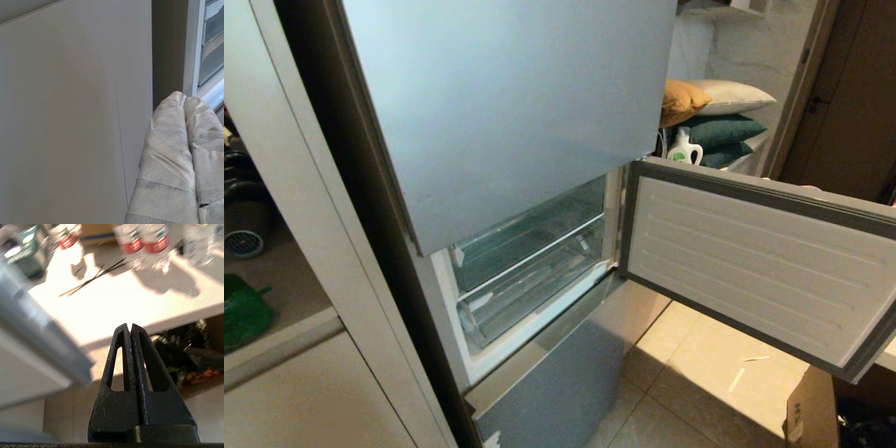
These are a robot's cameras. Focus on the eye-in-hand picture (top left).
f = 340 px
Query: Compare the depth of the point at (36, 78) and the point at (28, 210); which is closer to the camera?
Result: The point at (36, 78)
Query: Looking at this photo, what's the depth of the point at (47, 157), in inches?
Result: 14.1 inches
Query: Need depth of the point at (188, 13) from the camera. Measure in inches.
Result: 16.0 inches
